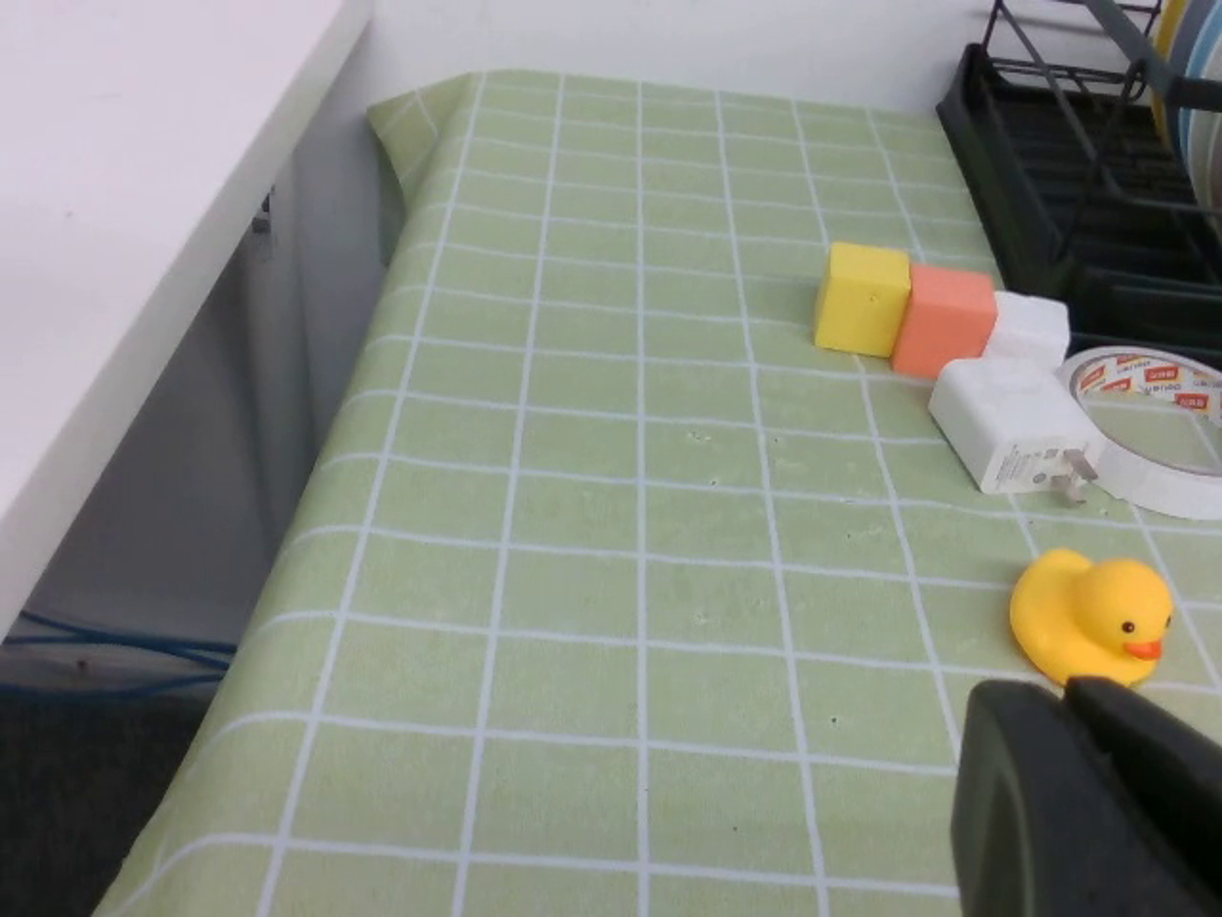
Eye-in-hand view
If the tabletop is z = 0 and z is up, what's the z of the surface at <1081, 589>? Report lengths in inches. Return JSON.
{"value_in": 1.1}
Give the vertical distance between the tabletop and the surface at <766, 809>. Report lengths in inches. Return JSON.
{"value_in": 0.0}
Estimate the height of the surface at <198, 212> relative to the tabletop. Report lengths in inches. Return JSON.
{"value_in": 1.6}
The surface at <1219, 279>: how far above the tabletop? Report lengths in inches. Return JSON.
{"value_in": 1.1}
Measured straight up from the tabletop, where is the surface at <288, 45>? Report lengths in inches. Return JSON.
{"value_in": 1.6}
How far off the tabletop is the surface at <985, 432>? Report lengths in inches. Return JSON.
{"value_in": 0.8}
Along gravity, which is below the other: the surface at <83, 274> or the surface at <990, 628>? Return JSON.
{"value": "surface at <990, 628>"}
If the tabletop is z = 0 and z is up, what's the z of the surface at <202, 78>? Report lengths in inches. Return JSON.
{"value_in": 1.6}
